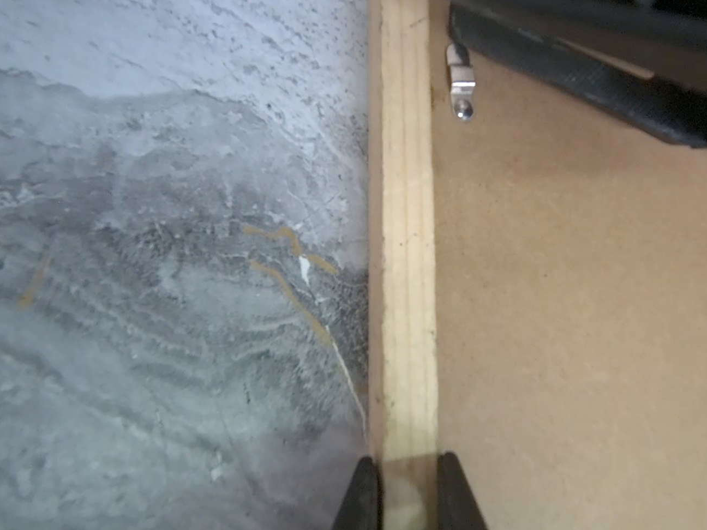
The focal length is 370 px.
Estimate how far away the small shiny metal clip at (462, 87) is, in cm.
11.4
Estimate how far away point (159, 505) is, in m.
0.091
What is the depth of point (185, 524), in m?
0.092
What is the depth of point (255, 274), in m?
0.103
